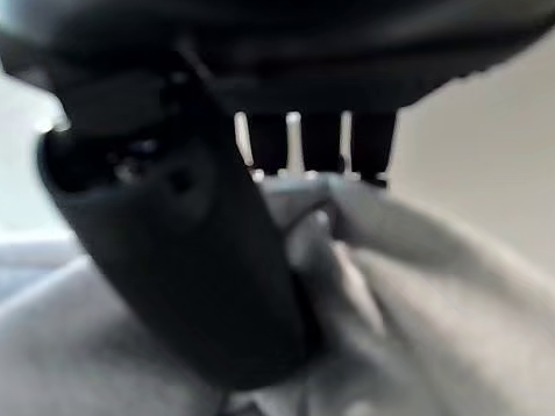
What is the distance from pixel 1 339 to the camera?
85 mm

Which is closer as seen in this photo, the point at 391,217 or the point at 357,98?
the point at 357,98

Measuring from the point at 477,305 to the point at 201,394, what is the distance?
6.8 centimetres

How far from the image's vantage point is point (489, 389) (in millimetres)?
71

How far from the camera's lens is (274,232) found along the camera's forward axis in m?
0.074

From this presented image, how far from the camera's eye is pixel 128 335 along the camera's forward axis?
8.9 cm

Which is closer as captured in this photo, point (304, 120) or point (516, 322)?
point (516, 322)

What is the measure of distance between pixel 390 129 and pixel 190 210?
0.254 feet

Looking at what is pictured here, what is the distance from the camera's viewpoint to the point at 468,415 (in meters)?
0.071

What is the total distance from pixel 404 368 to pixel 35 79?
0.293 ft

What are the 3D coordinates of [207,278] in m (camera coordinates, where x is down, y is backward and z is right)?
(0.013, -0.068, -0.013)

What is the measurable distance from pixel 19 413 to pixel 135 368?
0.93 inches

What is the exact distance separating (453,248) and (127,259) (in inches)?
2.96

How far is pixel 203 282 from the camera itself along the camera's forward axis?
2.71 inches

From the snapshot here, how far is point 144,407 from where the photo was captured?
3.26 inches

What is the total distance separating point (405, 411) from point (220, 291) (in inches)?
1.86

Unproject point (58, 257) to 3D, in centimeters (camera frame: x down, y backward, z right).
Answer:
(1.4, -10.8, -6.3)

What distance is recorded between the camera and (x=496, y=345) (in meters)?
0.075

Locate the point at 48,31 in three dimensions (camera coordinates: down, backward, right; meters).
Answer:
(-0.026, -0.053, -0.033)

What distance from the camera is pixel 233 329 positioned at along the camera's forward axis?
0.248 ft

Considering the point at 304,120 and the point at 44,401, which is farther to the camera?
the point at 304,120
